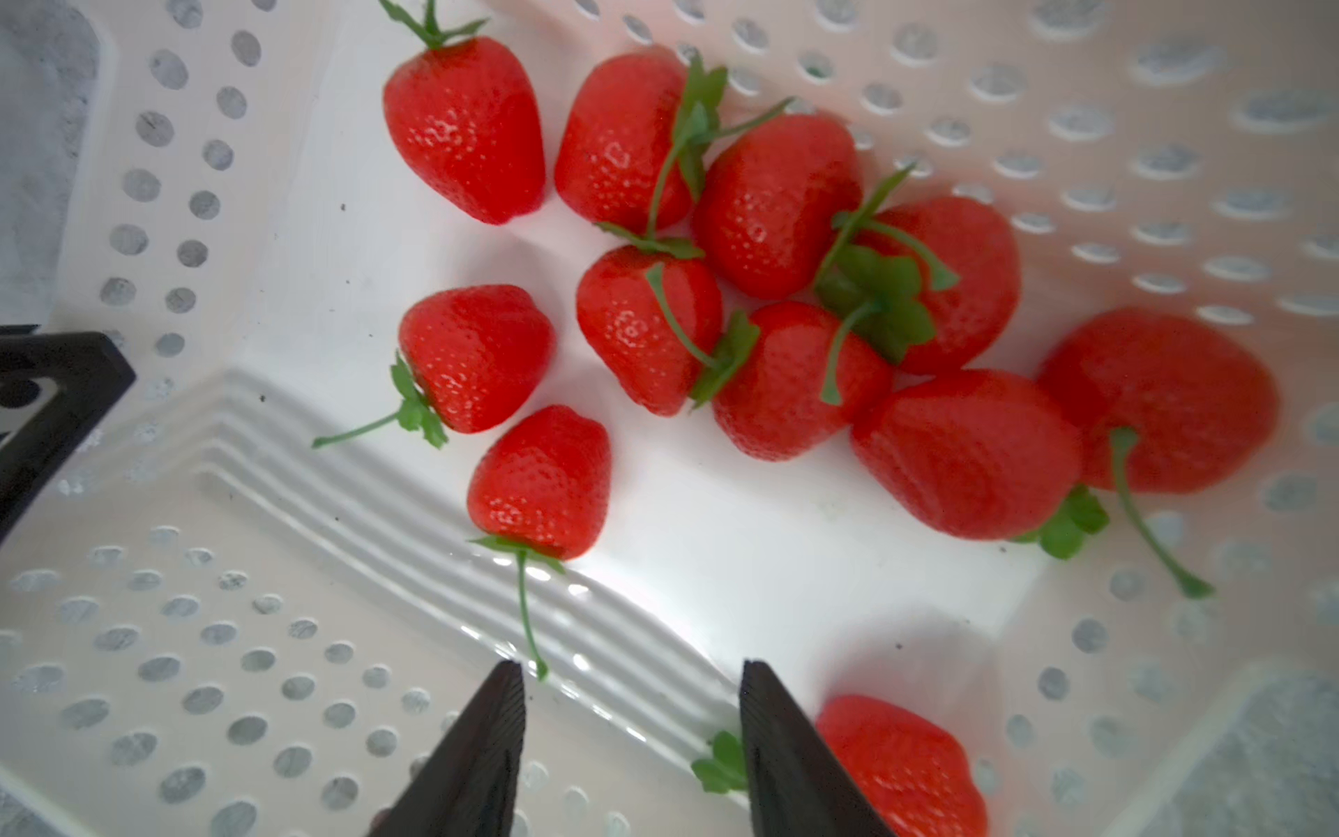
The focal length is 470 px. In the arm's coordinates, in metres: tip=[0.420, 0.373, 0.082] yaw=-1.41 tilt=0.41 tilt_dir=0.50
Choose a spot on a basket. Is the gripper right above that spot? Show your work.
Basket: at (217, 653)
Where the gripper would land: (670, 562)
Gap right in the picture ≈ -0.146 m
Gap up in the picture ≈ -0.028 m
Picture right, in the arm's axes = (cos(yaw), sin(yaw)) = (cos(-1.41), sin(-1.41)) = (0.160, -0.987)
Picture up, in the arm's axes = (-sin(yaw), cos(yaw)) = (0.987, 0.160)
Move = gap right × picture right + gap up × picture up = -0.146 × (0.160, -0.987) + (-0.028) × (0.987, 0.160) = (-0.051, 0.140) m
New position = tip + move = (0.420, 0.373) + (-0.051, 0.140) = (0.369, 0.513) m
Length of the move = √((-0.051)² + 0.140²) = 0.149 m
Lined up (within 0.02 m)? 0.149 ≥ 0.02, so no
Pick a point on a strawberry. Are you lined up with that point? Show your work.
Strawberry: at (904, 768)
Where the gripper would land: (670, 562)
Gap right in the picture ≈ 0.073 m
Gap up in the picture ≈ -0.050 m
Picture right, in the arm's axes = (cos(yaw), sin(yaw)) = (cos(-1.41), sin(-1.41)) = (0.160, -0.987)
Picture up, in the arm's axes = (-sin(yaw), cos(yaw)) = (0.987, 0.160)
Move = gap right × picture right + gap up × picture up = 0.073 × (0.160, -0.987) + (-0.050) × (0.987, 0.160) = (-0.038, -0.080) m
New position = tip + move = (0.420, 0.373) + (-0.038, -0.080) = (0.382, 0.293) m
Length of the move = √((-0.038)² + (-0.080)²) = 0.089 m
Lined up (within 0.02 m)? 0.089 ≥ 0.02, so no
